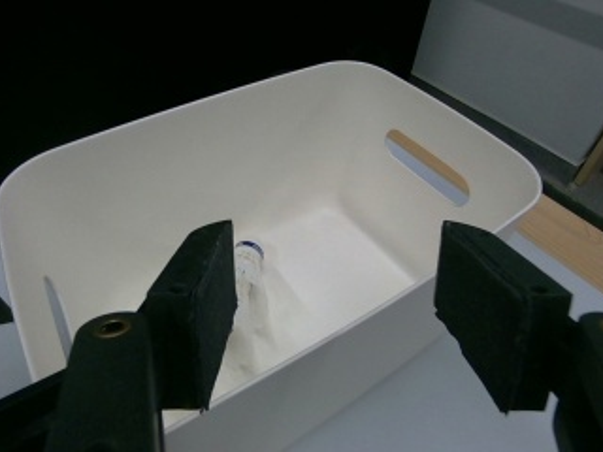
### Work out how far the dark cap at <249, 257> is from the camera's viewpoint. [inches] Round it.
14

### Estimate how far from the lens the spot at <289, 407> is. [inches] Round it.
8

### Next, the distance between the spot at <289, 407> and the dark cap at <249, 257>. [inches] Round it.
7

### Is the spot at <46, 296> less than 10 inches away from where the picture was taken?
Yes.

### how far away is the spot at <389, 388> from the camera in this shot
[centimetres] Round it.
29

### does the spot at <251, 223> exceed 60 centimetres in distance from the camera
No.

